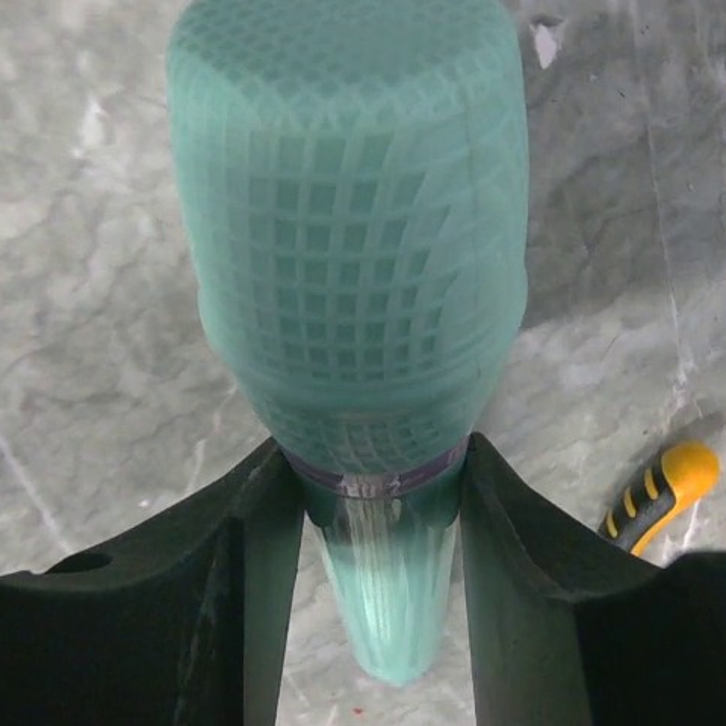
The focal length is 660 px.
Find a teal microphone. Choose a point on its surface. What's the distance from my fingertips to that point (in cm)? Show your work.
Where the fingertips would meet: pixel (382, 442), depth ≈ 14.9 cm
Teal microphone: pixel (350, 102), depth ≈ 6.7 cm
Ahead = object depth − fingertip depth = 6.7 − 14.9 = -8.2 cm
Right of the fingertips ≈ 0.0 cm
Down from the fingertips ≈ -4.5 cm
Straight-line distance = √(ahead² + right² + down²) = √((-8.2)² + 0.0² + (-4.5)²) = 9.4 cm
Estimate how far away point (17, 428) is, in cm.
22.9
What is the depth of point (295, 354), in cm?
8.5
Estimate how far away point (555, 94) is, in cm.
13.3
